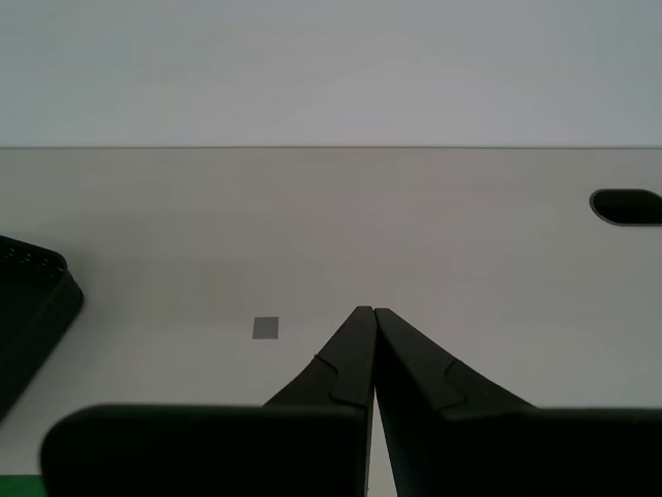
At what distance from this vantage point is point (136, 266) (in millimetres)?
439

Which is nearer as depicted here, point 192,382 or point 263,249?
point 192,382

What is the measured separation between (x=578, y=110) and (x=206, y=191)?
1.594 feet

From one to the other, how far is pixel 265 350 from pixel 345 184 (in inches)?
9.06

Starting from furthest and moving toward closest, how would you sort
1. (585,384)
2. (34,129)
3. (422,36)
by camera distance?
1. (34,129)
2. (422,36)
3. (585,384)

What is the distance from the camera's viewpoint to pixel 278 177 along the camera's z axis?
1.682 ft

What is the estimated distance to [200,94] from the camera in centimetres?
50.1

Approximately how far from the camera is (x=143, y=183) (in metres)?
0.510

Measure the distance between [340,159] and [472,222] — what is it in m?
0.187

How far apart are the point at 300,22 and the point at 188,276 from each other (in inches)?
11.84

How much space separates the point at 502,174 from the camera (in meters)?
0.514

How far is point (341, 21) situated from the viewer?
428mm

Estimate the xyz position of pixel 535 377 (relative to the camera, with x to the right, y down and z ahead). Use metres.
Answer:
(0.181, 0.116, 0.363)

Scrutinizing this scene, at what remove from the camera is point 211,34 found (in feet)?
1.450

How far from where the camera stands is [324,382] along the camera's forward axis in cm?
6.4

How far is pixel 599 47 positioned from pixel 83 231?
2.067 ft

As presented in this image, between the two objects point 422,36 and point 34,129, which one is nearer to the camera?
point 422,36

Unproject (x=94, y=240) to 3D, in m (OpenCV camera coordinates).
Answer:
(-0.281, -0.011, 0.459)

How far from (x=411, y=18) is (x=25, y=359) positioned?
51.1 centimetres

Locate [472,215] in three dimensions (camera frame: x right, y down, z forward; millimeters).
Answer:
(161, -41, 477)

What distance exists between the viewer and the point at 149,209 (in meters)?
0.485

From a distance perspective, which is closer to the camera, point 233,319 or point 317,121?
point 233,319

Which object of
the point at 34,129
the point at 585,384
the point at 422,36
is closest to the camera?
the point at 585,384
